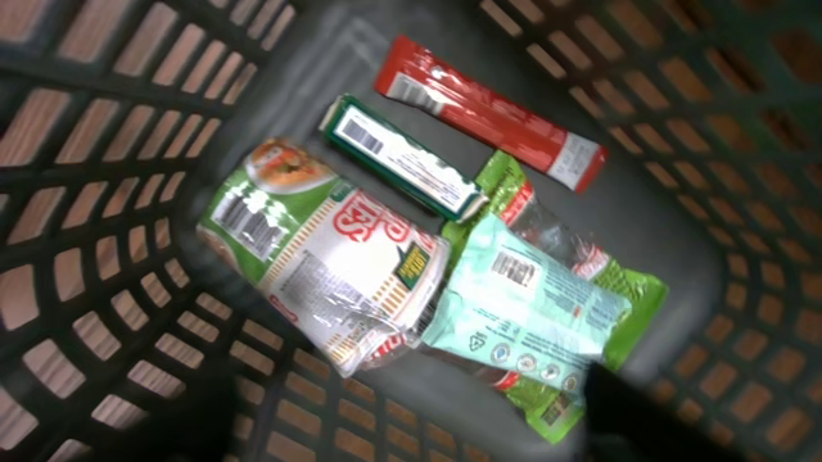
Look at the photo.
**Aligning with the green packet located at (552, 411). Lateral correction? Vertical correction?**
10.6 cm right; 18.5 cm down

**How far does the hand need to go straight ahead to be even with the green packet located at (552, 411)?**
Approx. 15.0 cm

